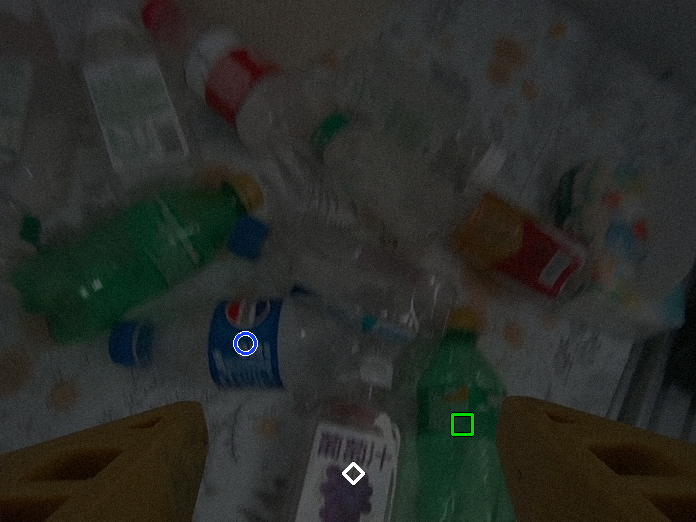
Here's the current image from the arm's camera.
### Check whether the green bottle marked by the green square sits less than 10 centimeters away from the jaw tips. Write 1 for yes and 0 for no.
0

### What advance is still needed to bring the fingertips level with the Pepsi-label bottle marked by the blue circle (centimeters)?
Approx. 13.0 centimeters

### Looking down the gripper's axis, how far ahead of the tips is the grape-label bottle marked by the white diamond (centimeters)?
Approx. 10.8 centimeters

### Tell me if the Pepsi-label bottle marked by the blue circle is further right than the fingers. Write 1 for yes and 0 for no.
0

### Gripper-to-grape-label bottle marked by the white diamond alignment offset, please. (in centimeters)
Right 0.3 centimeters / down 15.4 centimeters

